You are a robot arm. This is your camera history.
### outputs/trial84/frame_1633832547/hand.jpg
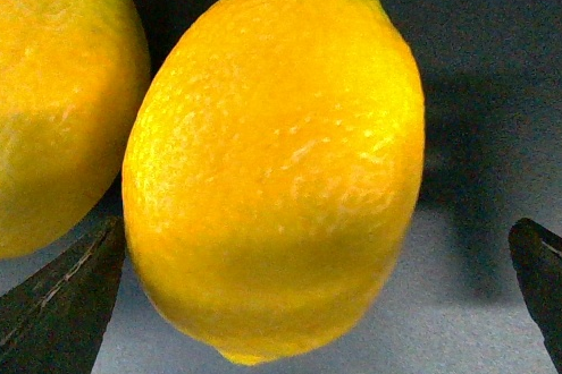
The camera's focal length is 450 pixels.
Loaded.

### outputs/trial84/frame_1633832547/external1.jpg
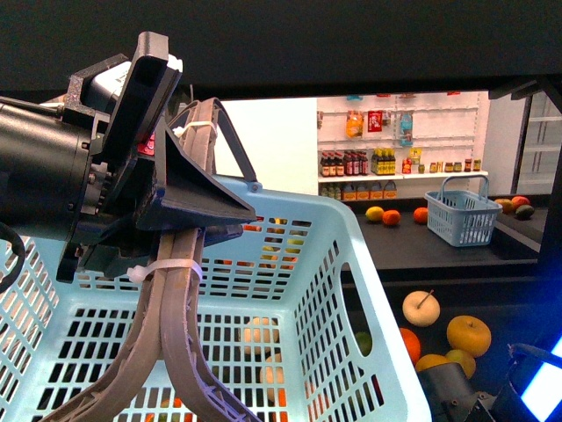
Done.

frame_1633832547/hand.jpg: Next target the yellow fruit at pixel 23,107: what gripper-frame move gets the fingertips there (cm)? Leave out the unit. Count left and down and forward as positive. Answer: [6.0, -2.8, 0.7]
